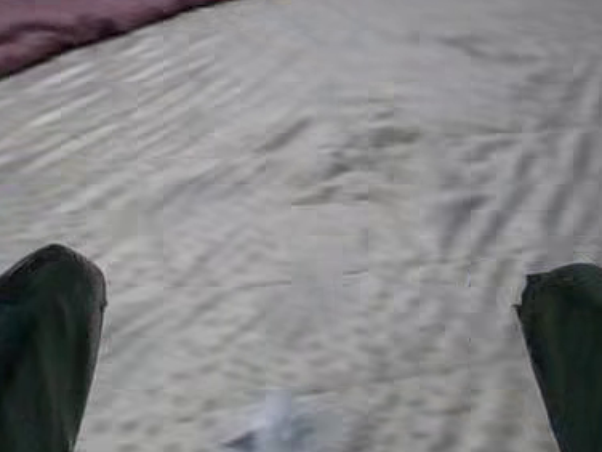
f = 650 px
[request] What's the distance to the point at (220, 444) from the camera position (cm)? Format: JSON
[reply] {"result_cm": 32.9}
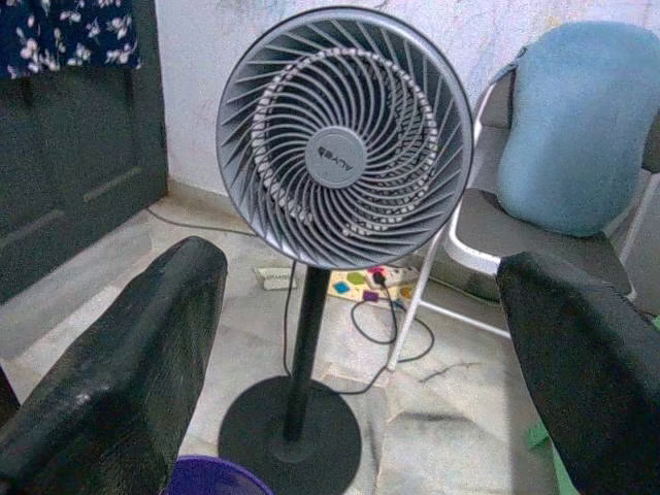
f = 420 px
[request] What's the distance to the point at (144, 381) from the camera position (cm)? Format: JSON
[reply] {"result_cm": 6.0}
